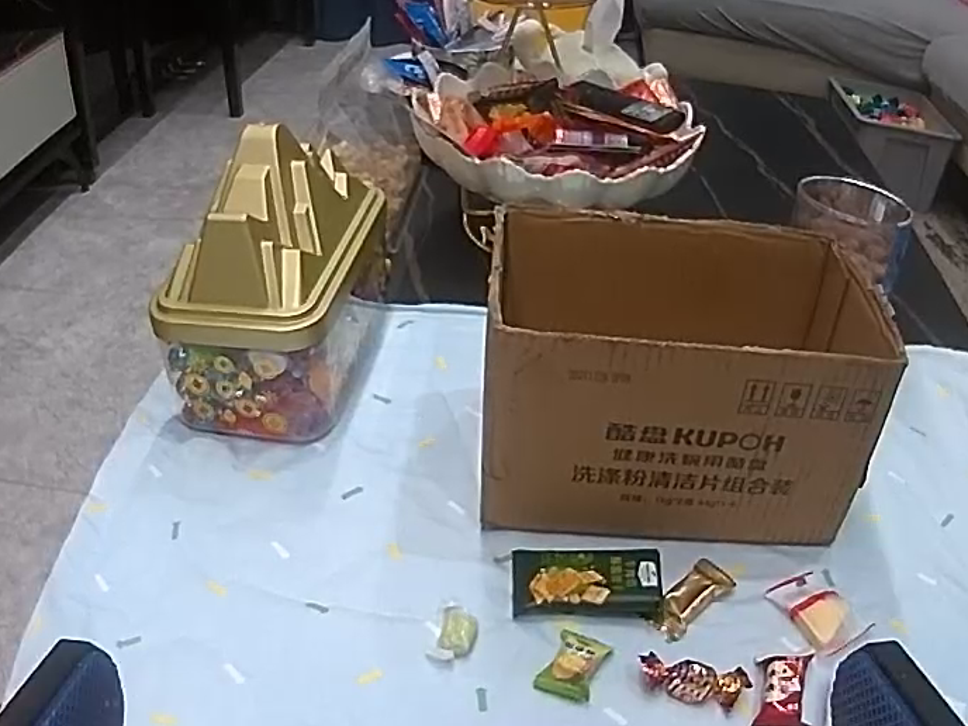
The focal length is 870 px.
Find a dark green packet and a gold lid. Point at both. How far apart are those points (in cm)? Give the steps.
Dark green packet: pixel (545, 578), depth ≈ 49.5 cm
Gold lid: pixel (263, 275), depth ≈ 53.1 cm
Difference in the image plane ≈ 25.2 cm
Depth difference = 53.1 - 49.5 = 3.6 cm
Straight-line distance = sqrt(difference in the image plane^2 + depth difference^2) = sqrt(25.2^2 + 3.6^2) = 25.5 cm
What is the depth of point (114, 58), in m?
1.989
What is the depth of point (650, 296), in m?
0.581
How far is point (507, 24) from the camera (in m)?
1.147
